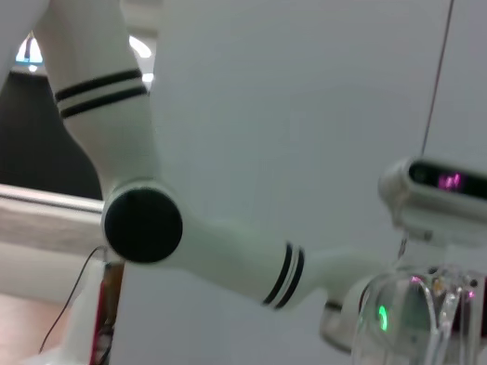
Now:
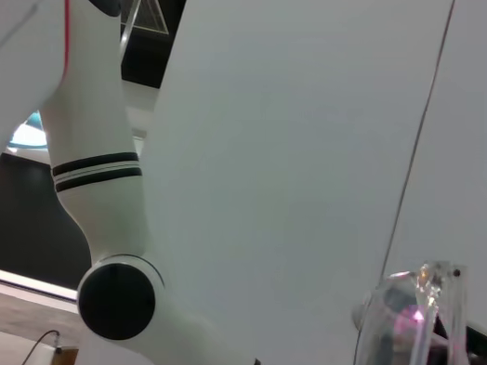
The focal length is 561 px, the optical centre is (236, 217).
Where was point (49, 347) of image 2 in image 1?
[99, 263]
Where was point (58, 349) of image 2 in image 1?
[107, 265]
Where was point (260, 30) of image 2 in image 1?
out of view
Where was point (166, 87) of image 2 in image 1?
out of view
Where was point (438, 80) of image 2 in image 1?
out of view
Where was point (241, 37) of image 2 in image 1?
out of view
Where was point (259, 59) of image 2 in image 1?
out of view
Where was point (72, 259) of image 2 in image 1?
hidden
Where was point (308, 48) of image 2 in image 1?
out of view
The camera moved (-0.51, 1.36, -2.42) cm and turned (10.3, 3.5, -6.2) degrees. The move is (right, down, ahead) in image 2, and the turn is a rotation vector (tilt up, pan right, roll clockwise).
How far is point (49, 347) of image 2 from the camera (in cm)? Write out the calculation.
Same point in image 1: (99, 263)
Lens distortion: small
With the camera's turn undone = (99, 263) rotated by (-10.3, -3.5, 6.2) degrees = (47, 351)
Parallax in y = 351 - 347 = 4 px, too small to triangulate
Estimated depth ~ 200.3 cm
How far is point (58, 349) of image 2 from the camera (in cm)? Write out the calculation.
Same point in image 1: (107, 265)
Lens distortion: small
With the camera's turn undone = (107, 265) rotated by (-10.3, -3.5, 6.2) degrees = (56, 354)
Parallax in y = 354 - 349 = 5 px, too small to triangulate
Estimated depth ~ 197.8 cm
